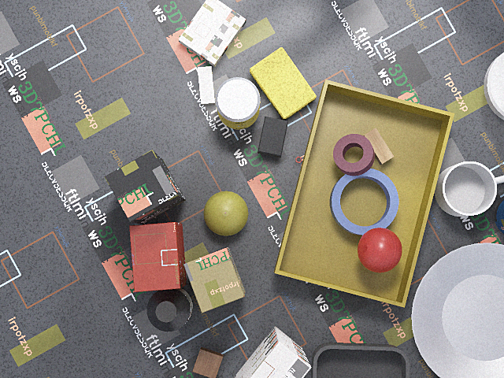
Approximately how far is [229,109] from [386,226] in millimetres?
299

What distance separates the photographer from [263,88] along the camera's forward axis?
5.973ft

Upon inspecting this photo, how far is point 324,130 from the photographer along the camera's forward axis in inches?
72.59

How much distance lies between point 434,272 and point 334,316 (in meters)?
0.168

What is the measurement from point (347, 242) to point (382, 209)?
74 mm

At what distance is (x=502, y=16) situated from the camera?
1855mm

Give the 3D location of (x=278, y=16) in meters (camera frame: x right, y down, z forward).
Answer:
(0.041, -0.271, 1.855)

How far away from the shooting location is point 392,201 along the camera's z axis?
1.791 meters

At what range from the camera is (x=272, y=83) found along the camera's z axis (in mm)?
1820

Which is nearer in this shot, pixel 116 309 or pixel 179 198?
pixel 179 198

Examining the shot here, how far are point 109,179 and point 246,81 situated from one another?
0.254m

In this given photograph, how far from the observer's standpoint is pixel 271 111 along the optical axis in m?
1.848

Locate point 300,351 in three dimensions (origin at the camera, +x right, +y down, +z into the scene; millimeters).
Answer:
(70, 233, 1698)

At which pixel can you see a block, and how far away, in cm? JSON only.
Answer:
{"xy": [379, 146], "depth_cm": 181.5}

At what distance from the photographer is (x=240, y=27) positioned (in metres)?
1.827

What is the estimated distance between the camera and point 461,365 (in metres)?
1.822

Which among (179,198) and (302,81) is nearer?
(179,198)
